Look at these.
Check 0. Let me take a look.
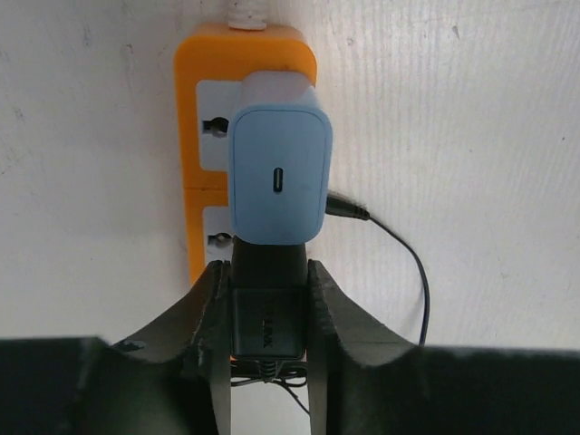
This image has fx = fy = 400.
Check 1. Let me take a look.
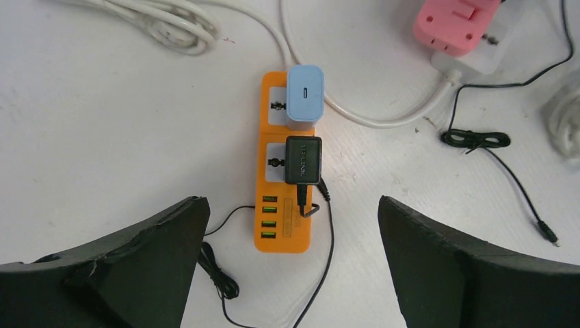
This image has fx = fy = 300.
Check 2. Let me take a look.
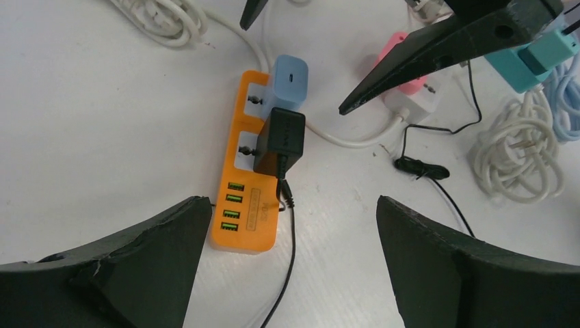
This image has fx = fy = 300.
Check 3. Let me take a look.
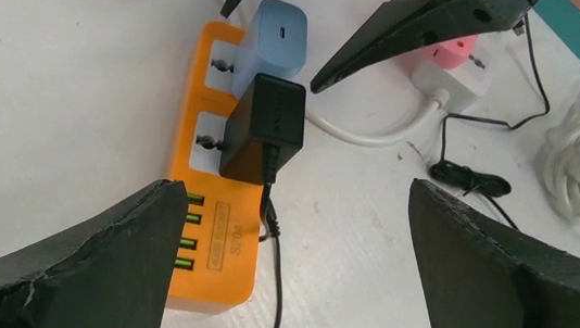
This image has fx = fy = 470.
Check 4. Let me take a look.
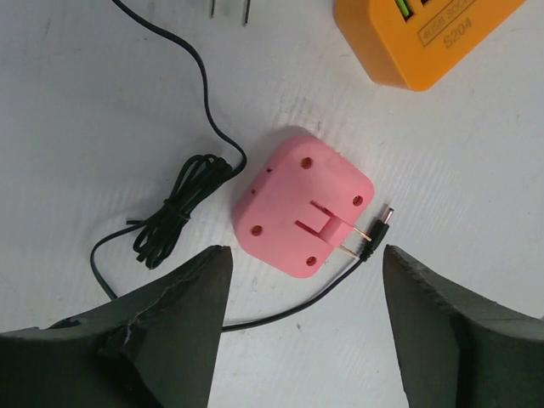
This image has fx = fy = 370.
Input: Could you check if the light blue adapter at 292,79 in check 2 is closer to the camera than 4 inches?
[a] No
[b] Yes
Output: a
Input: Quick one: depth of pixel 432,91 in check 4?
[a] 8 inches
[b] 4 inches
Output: a
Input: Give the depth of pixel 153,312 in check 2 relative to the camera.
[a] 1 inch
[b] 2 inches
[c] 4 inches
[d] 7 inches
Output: c
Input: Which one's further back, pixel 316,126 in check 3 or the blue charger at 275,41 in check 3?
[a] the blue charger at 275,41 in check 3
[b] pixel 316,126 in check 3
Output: b
